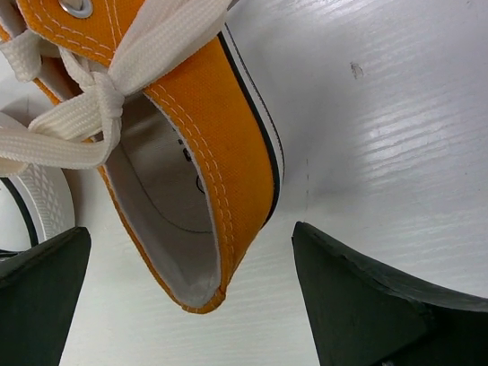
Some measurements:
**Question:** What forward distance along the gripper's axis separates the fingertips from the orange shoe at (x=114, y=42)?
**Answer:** Roughly 0.5 in ahead of the tips.

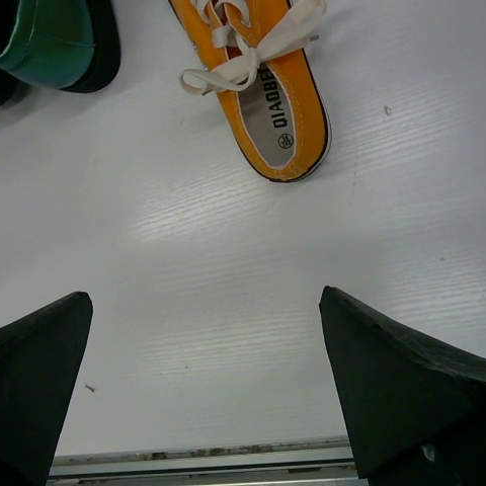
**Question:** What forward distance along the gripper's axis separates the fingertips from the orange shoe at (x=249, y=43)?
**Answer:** Roughly 7.0 in ahead of the tips.

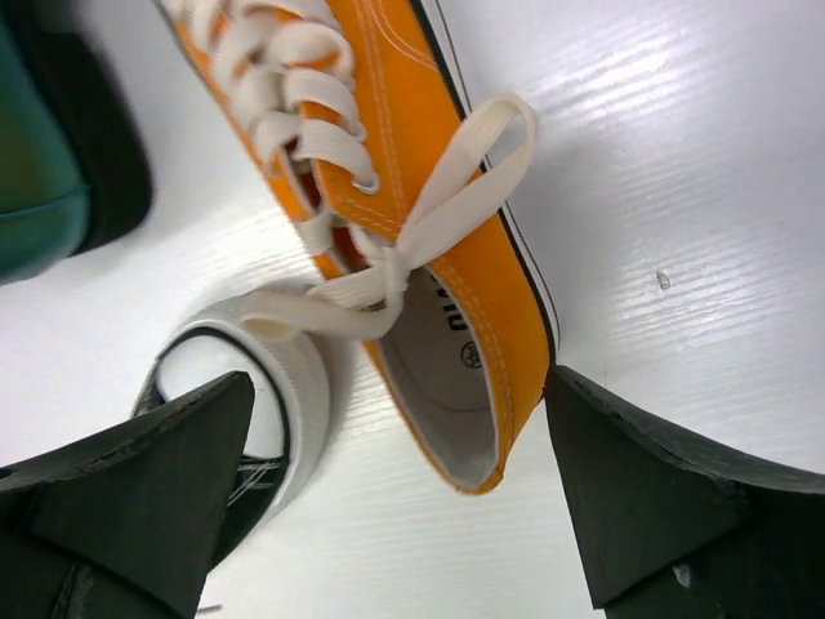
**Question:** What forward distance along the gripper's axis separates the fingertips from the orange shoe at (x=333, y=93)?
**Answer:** Roughly 2.4 in ahead of the tips.

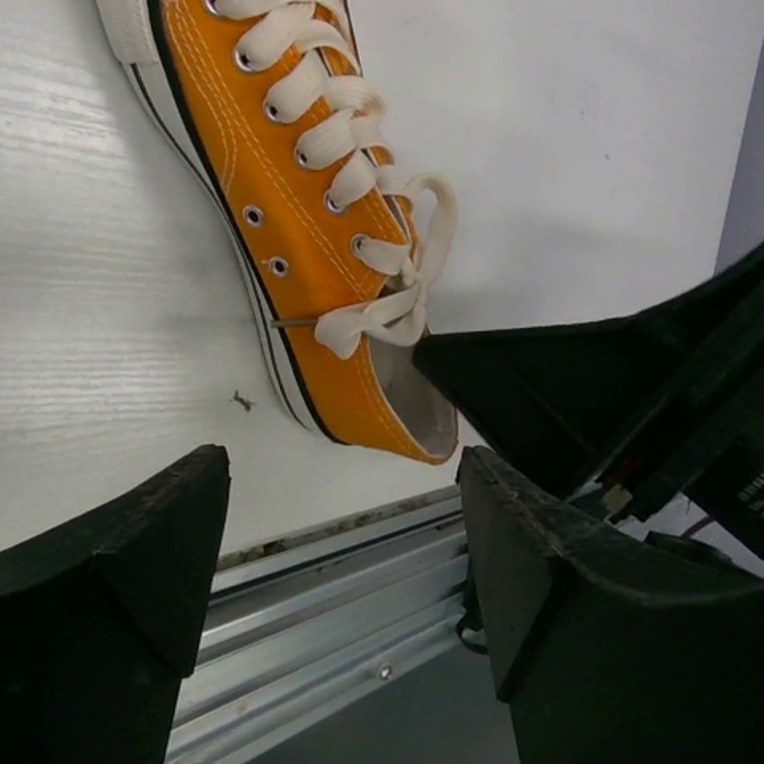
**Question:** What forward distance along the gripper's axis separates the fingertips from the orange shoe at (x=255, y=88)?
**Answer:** Roughly 4.5 in ahead of the tips.

